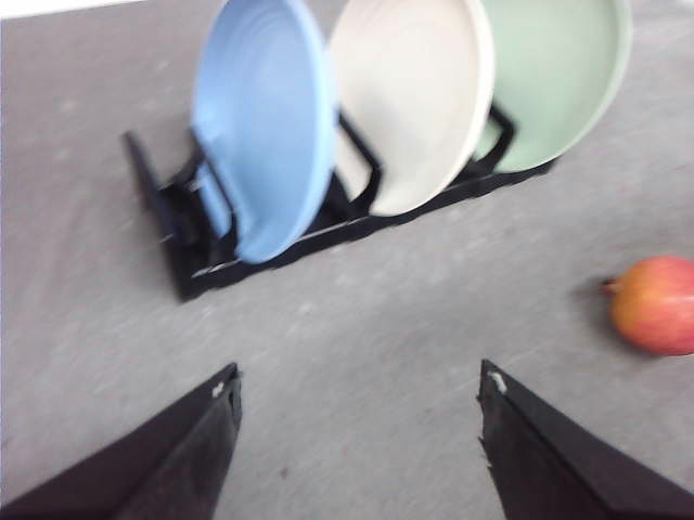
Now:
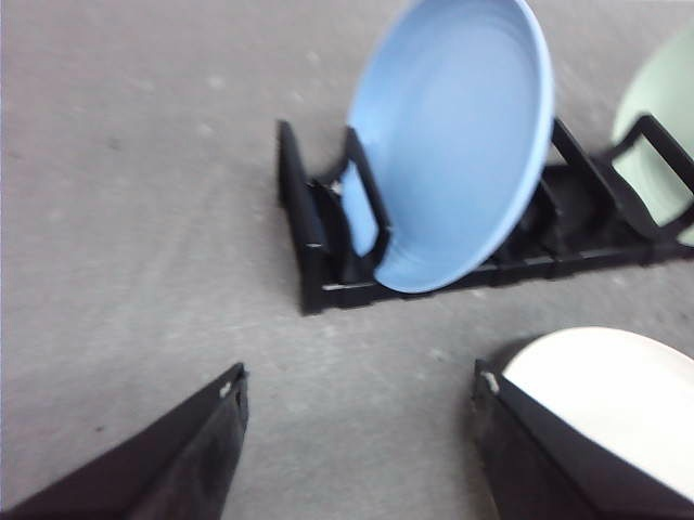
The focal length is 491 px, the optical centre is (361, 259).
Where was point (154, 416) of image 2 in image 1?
[55, 417]
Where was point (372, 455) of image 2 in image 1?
[256, 403]
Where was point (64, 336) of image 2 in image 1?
out of view
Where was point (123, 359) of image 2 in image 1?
[17, 376]
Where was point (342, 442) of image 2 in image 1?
hidden
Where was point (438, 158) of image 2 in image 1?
[266, 141]
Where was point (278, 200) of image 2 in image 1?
[142, 205]
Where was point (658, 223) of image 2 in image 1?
[476, 159]
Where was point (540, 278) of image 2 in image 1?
[389, 226]
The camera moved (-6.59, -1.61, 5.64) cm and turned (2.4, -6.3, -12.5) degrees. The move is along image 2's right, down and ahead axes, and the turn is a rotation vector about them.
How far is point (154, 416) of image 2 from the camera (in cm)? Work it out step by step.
Same point in image 1: (55, 417)
Lens distortion: small
Without the rotation = (55, 417) rotated by (-2.4, 6.3, 12.5) degrees = (95, 368)
Parallax in x = 95 - 154 = -59 px
Pixels from centre = 95 - 361 = -266 px
Depth = (focal length * move right - pixels from centre * move ahead) / parallax = (491 * (-6.59) - (-266) * 5.64) / (-59) = (-3235.69 - (-1500.24)) / (-59) = -1735.45 / (-59) = 29.4 cm
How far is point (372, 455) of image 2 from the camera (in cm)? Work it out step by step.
Same point in image 1: (256, 403)
Lens distortion: small
Without the rotation = (256, 403) rotated by (-2.4, 6.3, 12.5) degrees = (280, 402)
Parallax in x = 280 - 372 = -92 px
Pixels from centre = 280 - 361 = -81 px
Depth = (focal length * move right - pixels from centre * move ahead) / parallax = (491 * (-6.59) - (-81) * 5.64) / (-92) = (-3235.69 - (-456.84)) / (-92) = -2778.85 / (-92) = 30.2 cm
